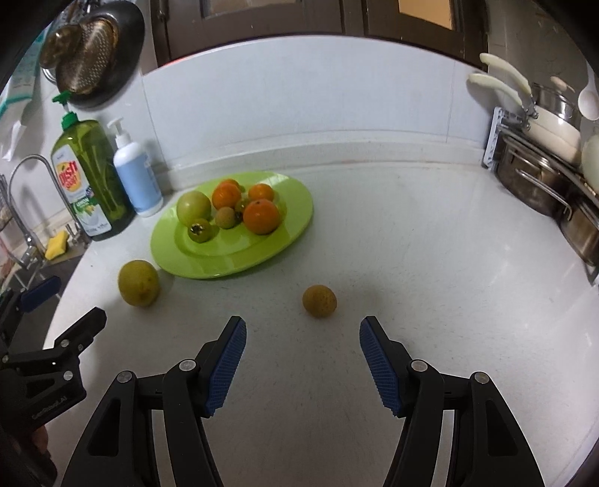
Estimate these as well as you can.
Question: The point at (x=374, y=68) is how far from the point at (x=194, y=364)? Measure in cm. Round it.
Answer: approximately 46 cm

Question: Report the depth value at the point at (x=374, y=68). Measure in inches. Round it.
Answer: approximately 11 in

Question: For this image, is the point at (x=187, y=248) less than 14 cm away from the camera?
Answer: no

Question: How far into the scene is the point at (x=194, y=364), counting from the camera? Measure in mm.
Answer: approximately 73 mm

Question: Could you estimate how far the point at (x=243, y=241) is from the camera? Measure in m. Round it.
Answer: approximately 0.26 m

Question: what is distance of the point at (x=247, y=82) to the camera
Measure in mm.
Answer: approximately 290 mm

